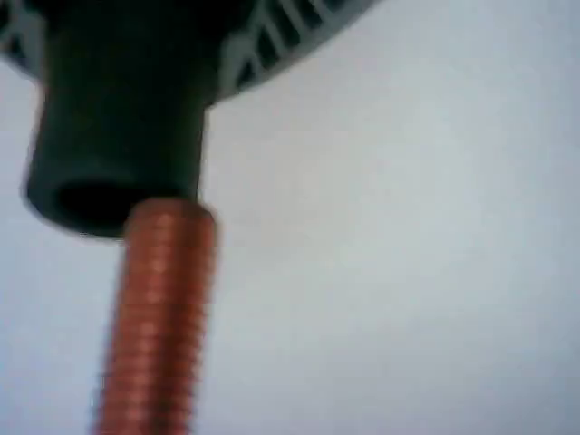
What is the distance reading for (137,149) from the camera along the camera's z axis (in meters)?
0.06

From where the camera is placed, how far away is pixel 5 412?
0.15 m

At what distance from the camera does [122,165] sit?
61mm

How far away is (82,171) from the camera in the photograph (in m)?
0.06

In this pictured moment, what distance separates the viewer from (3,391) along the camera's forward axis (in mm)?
158

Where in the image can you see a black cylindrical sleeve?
[117, 117]
